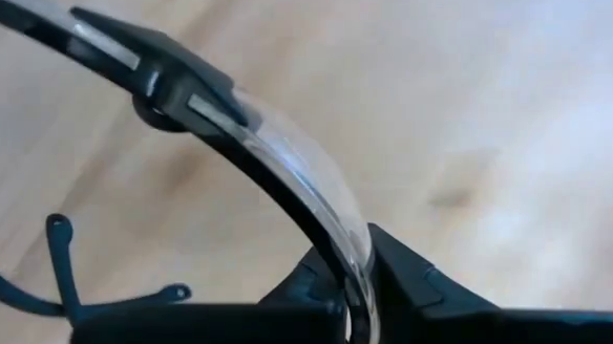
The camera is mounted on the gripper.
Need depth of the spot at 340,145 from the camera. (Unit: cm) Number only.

14.0

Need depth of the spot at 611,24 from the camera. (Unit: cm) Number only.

14.9

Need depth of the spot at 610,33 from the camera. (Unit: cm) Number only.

15.0

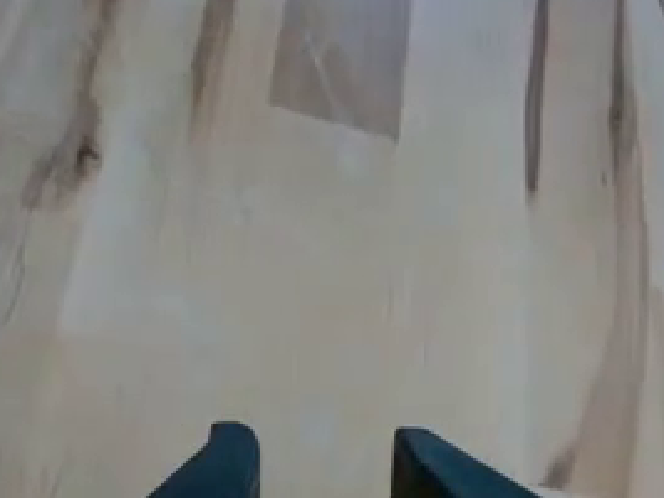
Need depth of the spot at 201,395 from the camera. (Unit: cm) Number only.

20.4

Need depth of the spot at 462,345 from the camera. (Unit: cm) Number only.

23.8

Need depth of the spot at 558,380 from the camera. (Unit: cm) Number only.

24.3

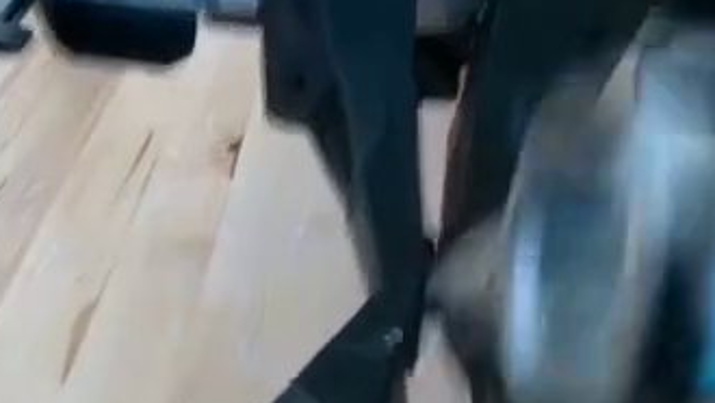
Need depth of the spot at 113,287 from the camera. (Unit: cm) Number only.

31.5

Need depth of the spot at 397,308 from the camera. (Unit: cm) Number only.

9.7

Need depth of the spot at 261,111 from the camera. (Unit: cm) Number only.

41.8

